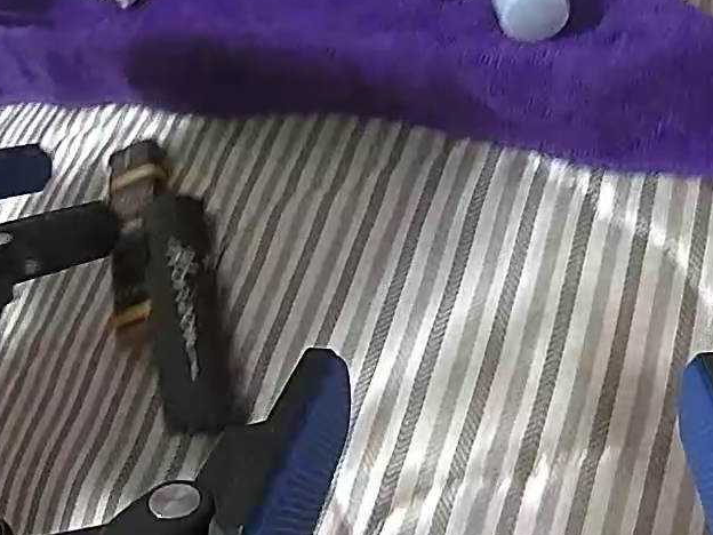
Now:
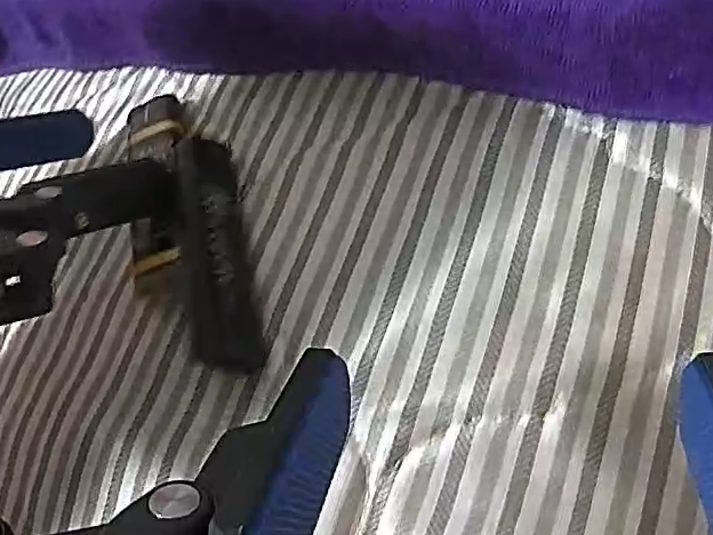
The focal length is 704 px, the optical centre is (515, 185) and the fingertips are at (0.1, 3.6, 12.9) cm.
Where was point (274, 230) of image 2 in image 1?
[258, 277]
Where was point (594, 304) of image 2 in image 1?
[579, 362]
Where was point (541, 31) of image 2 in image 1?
[524, 81]
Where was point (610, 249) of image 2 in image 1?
[595, 306]
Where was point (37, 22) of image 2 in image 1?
[20, 57]
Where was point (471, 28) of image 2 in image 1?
[453, 76]
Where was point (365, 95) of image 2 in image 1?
[348, 139]
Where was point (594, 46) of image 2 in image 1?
[580, 97]
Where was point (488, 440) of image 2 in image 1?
[470, 504]
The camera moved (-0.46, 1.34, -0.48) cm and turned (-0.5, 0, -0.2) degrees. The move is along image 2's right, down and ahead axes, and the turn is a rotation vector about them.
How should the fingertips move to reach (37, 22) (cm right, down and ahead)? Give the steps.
Match in image 1: (20, 57)
Lens distortion: too large to triangulate
Depth ~ 25.0 cm
Right of the camera ~ -20.9 cm
Down from the camera ~ -7.1 cm
Offset = (right, down, depth) - fingertips = (-20.9, -7.1, 25.0) - (0.1, 3.6, 12.9) = (-21.0, -10.7, 12.1) cm
Would the fingertips close on that exact spot? no
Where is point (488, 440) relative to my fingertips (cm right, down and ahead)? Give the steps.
Match in image 1: (470, 504)
Lens distortion: too large to triangulate
Depth ~ 16.3 cm
Right of the camera ~ -0.6 cm
Down from the camera ~ 6.2 cm
Offset = (right, down, depth) - fingertips = (-0.6, 6.2, 16.3) - (0.1, 3.6, 12.9) = (-0.7, 2.6, 3.4) cm
Would the fingertips close on that exact spot? no
